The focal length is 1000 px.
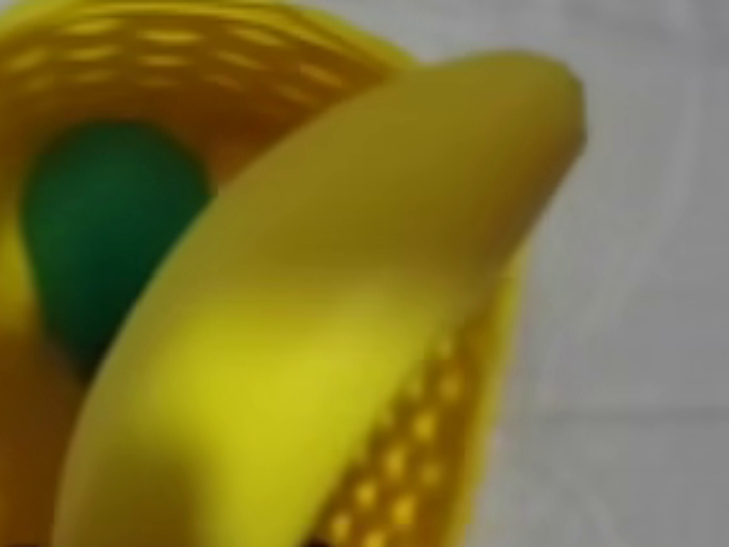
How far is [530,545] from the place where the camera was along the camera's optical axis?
40.5 cm

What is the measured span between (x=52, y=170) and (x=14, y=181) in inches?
0.77

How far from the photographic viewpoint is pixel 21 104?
0.290 metres

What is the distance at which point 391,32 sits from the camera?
15.41 inches

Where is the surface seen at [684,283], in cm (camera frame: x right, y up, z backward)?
(14.4, -0.3, -43.1)

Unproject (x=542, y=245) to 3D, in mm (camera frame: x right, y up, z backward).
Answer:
(74, 12, -409)

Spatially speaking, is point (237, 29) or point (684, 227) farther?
point (684, 227)

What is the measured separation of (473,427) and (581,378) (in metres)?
0.133

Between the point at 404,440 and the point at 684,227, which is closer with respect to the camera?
the point at 404,440

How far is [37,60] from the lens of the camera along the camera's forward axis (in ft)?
0.888

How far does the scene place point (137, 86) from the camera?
0.993 feet

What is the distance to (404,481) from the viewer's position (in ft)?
1.060

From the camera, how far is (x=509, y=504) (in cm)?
40.2

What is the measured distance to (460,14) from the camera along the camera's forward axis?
1.315 feet

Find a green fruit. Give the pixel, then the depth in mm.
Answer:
(96, 229), 302 mm

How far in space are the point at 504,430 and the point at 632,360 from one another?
6.8 centimetres

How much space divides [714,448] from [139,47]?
1.017 ft

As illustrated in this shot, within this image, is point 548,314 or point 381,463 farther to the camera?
point 548,314

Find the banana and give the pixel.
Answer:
(304,358)
